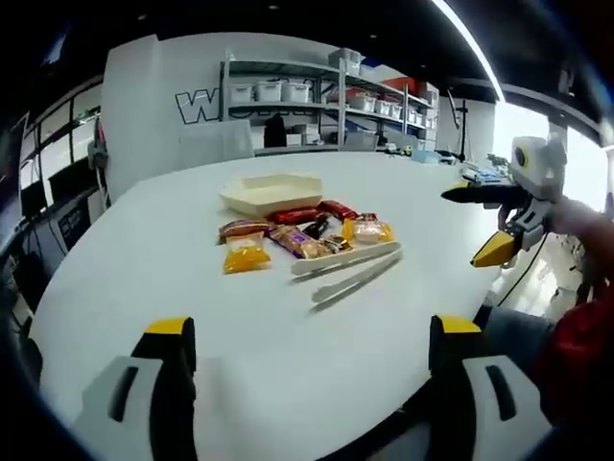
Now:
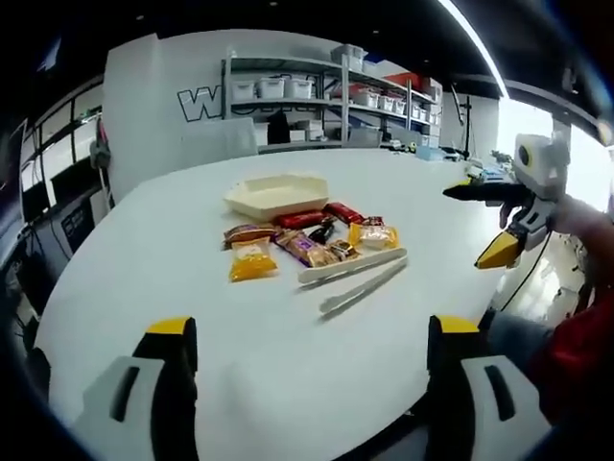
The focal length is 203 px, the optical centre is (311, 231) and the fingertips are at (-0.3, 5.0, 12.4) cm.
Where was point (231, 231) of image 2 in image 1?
[226, 226]
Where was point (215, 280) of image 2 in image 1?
[209, 273]
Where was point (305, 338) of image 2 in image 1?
[298, 330]
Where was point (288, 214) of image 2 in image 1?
[282, 211]
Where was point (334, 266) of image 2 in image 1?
[327, 258]
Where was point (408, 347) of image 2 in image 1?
[403, 339]
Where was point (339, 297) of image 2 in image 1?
[332, 287]
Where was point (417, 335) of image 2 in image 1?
[413, 328]
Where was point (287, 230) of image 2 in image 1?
[281, 226]
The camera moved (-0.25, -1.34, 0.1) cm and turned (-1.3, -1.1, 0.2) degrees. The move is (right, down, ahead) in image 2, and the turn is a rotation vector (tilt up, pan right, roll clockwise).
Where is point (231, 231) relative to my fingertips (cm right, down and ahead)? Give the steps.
Same point in image 1: (226, 226)
Lens distortion: small
Corrected for the turn = (226, 226) rotated by (1.3, 1.1, -0.2) degrees = (230, 222)
Disparity in y = 222 - 231 = -9 px, too small to triangulate
Depth by eye: about 27.9 cm
Right of the camera: about -11.5 cm
Down from the camera: about 0.1 cm
From the fingertips = (right, down, depth) - fingertips = (-11.5, 0.1, 27.9) - (-0.3, 5.0, 12.4) = (-11.2, -4.9, 15.5) cm
Would the fingertips close on that exact spot? no
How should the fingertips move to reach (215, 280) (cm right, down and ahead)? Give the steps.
Same point in image 1: (209, 273)
Lens distortion: too large to triangulate
Depth by eye: about 20.9 cm
Right of the camera: about -11.0 cm
Down from the camera: about 5.7 cm
From the fingertips = (right, down, depth) - fingertips = (-11.0, 5.7, 20.9) - (-0.3, 5.0, 12.4) = (-10.7, 0.7, 8.5) cm
Would the fingertips close on that exact spot? no
